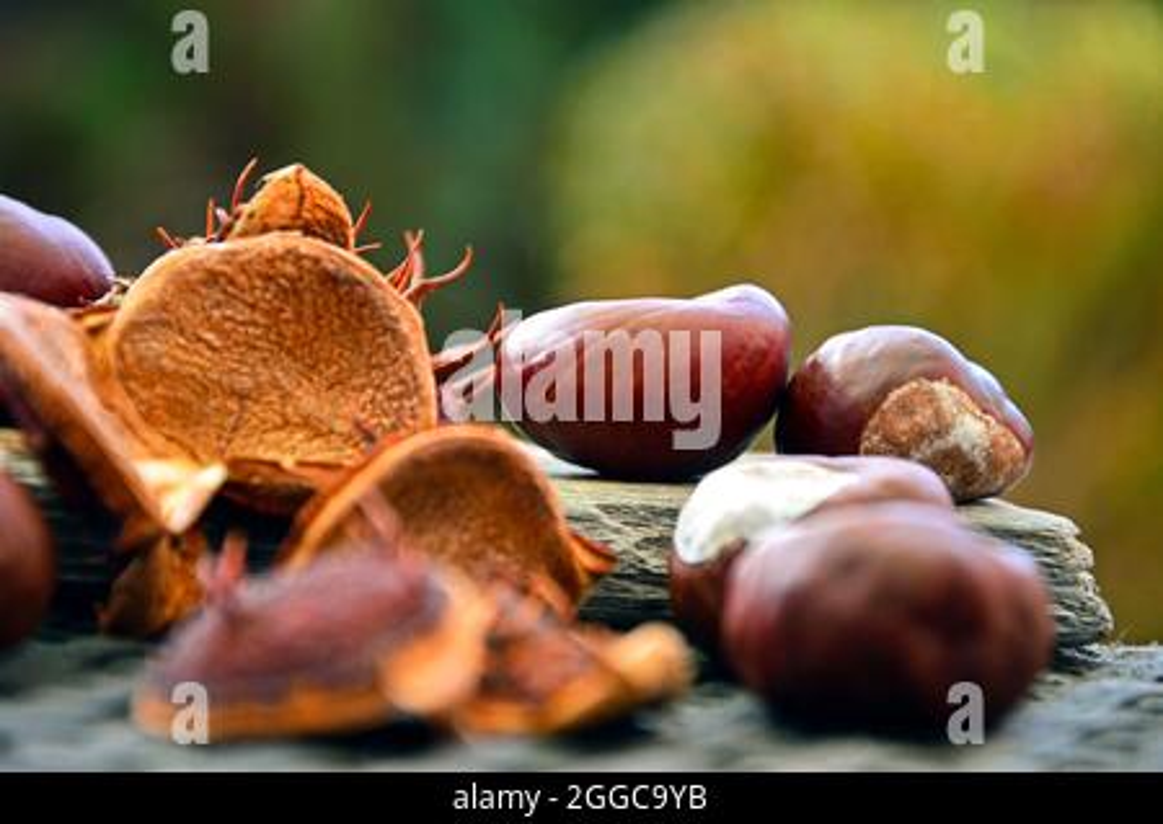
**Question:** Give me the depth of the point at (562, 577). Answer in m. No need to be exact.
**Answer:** roughly 0.30 metres

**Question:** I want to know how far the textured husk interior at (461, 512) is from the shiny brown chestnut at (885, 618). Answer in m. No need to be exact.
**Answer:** roughly 0.06 metres

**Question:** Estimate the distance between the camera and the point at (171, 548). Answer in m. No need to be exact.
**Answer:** roughly 0.29 metres

